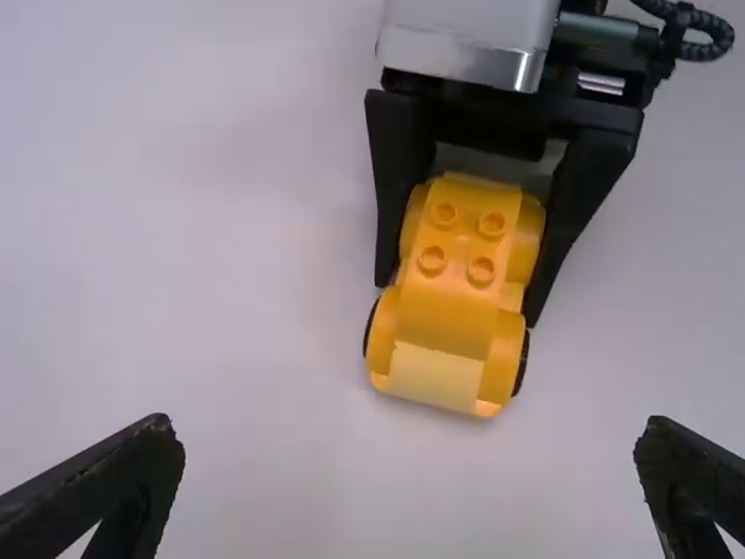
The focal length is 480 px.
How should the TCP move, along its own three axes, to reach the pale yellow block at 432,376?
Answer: Right: 0.4 in, down: 1.6 in, forward: 2.8 in
